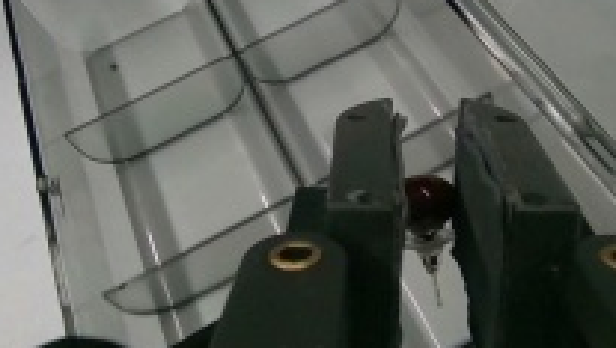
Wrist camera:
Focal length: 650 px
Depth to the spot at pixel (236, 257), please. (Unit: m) 0.190
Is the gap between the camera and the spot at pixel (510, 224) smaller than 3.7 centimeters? no
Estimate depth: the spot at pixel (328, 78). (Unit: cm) 22.7
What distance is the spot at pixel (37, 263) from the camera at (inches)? 8.7
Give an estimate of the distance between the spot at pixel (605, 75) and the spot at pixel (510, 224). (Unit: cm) 15.5
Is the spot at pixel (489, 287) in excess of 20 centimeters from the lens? no
